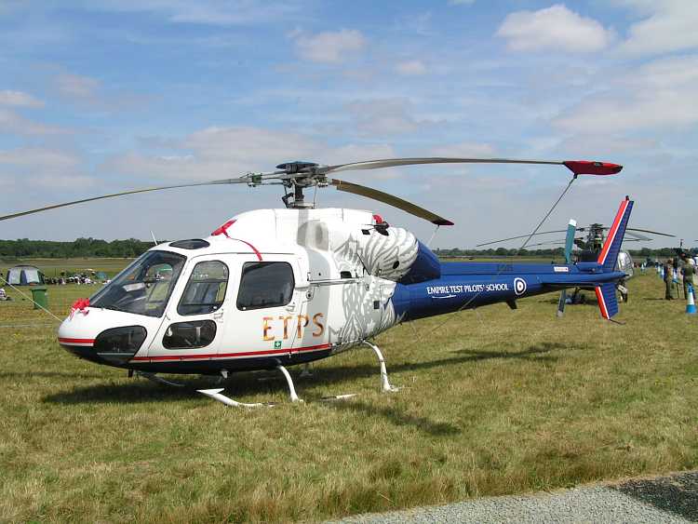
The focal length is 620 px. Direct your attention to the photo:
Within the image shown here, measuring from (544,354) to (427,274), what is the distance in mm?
3402

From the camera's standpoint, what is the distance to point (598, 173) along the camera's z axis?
8070mm

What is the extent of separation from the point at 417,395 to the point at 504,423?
1.79m

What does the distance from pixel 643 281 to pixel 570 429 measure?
128 ft

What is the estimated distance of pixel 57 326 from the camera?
18172 millimetres

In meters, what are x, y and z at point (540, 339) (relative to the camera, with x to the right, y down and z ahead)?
(4.41, 1.78, 14.31)

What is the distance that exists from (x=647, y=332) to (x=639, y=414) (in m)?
8.14

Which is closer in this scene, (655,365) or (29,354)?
(655,365)

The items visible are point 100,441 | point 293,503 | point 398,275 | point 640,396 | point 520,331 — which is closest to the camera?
point 293,503

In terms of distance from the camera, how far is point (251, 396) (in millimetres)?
8836

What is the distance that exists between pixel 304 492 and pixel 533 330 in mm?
12093

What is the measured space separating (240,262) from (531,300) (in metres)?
20.0

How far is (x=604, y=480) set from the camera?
17.7 ft

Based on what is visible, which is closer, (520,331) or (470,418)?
(470,418)

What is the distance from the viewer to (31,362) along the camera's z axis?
11.9m

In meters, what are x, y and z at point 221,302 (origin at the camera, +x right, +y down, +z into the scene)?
(-1.67, 0.53, 8.09)

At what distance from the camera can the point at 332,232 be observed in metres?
9.27

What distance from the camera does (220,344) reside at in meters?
8.04

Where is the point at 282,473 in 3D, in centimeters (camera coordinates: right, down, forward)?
(-60, 190, 559)

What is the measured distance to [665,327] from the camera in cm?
1583

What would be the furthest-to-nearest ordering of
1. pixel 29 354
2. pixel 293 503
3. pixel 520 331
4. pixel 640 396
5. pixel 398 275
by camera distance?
pixel 520 331, pixel 29 354, pixel 398 275, pixel 640 396, pixel 293 503

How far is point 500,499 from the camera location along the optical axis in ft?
16.5
